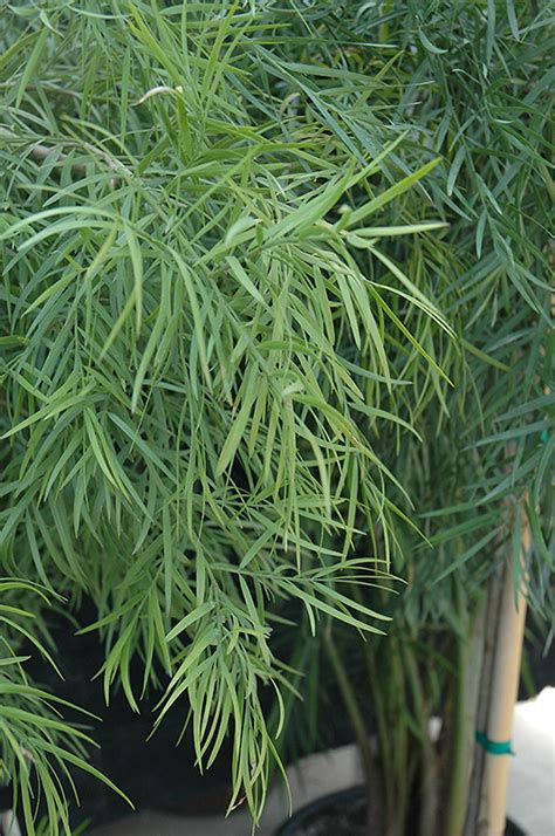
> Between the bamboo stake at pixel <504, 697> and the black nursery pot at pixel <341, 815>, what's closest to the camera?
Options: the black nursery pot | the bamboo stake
the bamboo stake
